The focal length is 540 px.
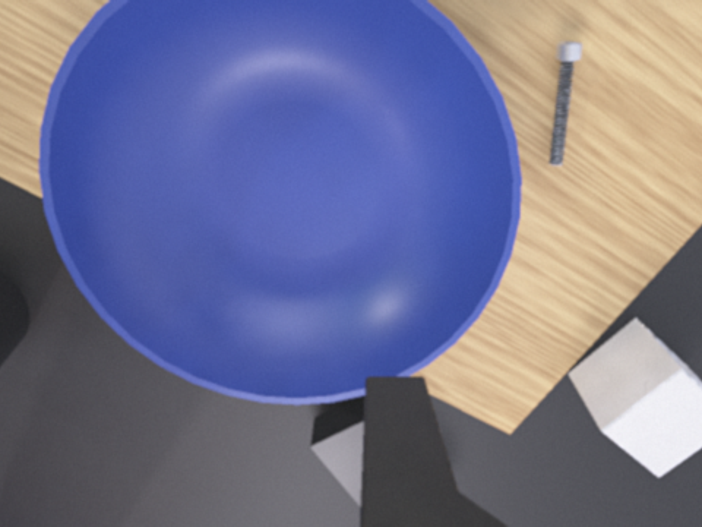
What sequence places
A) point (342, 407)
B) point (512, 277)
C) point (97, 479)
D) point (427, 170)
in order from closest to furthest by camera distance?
point (427, 170) < point (512, 277) < point (342, 407) < point (97, 479)

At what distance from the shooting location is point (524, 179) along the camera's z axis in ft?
0.712

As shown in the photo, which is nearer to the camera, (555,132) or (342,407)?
(555,132)

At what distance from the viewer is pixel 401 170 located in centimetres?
21.2

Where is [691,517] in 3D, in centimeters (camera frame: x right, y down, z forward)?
(19.5, 14.6, 29.6)

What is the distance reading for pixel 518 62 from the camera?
199mm

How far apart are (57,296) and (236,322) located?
0.272ft

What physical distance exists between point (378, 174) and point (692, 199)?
13.4 cm

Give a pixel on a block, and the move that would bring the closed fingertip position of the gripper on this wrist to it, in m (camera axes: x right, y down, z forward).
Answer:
(648, 398), offset (0.148, 0.033, 0.133)

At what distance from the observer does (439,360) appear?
25.5 centimetres

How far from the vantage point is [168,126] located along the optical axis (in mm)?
203

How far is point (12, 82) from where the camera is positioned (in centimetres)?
20.7

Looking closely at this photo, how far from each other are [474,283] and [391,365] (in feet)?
0.154

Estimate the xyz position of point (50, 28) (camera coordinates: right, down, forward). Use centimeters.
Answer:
(-10.7, -8.4, 19.9)

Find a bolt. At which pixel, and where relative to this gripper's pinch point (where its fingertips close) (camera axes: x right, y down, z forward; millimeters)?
(563, 98), offset (107, -83, 118)

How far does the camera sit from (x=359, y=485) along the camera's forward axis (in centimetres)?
26.1

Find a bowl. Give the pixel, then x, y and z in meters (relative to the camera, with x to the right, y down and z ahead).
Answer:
(281, 188), at (-0.027, -0.030, 0.217)

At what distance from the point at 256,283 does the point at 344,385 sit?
57mm

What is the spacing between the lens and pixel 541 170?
215mm
